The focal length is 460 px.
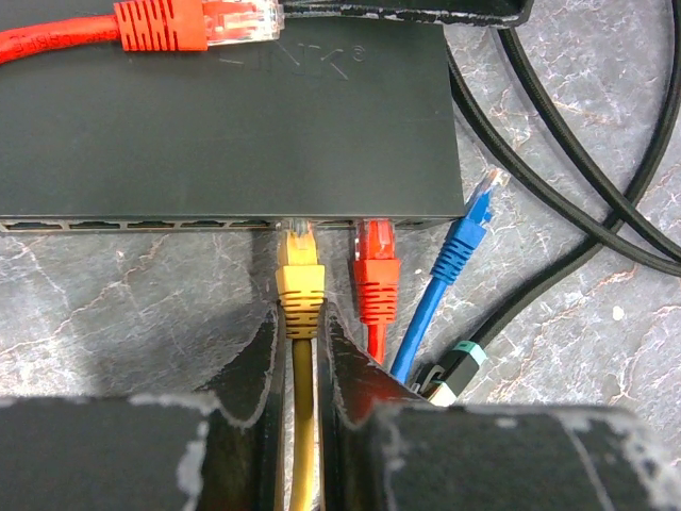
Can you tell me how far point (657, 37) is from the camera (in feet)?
0.877

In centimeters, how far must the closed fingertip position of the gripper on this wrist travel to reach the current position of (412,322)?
4.0

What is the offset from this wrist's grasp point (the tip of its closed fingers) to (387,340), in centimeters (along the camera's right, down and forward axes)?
(2.9, 1.2, 2.1)

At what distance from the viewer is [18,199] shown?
10.4 cm

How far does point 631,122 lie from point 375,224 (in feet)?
0.592

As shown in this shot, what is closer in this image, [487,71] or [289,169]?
[289,169]

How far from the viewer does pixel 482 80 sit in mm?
206

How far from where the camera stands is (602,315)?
8.68 inches

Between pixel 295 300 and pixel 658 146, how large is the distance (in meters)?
0.222

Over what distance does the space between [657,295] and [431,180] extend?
0.162 meters

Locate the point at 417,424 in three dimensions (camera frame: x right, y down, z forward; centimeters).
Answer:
(0.5, 1.2, 3.3)

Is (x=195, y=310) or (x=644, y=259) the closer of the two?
(x=195, y=310)

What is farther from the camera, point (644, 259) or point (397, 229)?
point (644, 259)

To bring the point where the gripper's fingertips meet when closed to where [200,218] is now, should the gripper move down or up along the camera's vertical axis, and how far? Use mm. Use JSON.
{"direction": "up", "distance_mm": 29}

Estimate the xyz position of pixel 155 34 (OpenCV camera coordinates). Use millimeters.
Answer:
(-47, -57, 115)

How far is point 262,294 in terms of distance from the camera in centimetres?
15.2

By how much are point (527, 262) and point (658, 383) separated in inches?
3.83

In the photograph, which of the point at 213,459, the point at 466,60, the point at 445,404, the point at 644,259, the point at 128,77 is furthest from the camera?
the point at 644,259

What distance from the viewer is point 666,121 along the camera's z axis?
255 millimetres

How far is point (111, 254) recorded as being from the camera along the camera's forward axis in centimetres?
13.3

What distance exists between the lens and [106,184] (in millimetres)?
112

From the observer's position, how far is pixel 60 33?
0.107 meters

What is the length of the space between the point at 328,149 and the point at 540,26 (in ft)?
0.510

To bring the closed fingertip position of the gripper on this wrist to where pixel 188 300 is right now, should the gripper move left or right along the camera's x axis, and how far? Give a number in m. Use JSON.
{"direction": "left", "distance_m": 0.036}

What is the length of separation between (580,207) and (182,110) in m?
0.186

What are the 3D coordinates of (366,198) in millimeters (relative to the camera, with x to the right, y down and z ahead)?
(8, -17, 141)

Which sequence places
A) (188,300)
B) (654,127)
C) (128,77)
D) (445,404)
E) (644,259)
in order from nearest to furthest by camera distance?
(128,77)
(188,300)
(445,404)
(644,259)
(654,127)
